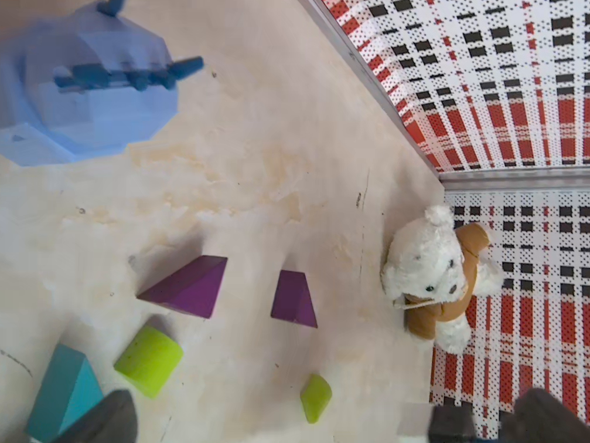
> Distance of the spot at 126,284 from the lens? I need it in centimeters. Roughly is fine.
Estimated at 27 centimeters.
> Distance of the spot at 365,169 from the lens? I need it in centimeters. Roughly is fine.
Estimated at 53 centimeters.
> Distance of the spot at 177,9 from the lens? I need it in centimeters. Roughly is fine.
Estimated at 28 centimeters.
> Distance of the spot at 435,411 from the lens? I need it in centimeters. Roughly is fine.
Estimated at 27 centimeters.
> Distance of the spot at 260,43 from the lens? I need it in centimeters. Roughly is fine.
Estimated at 36 centimeters.
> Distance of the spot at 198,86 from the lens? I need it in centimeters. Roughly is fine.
Estimated at 30 centimeters.
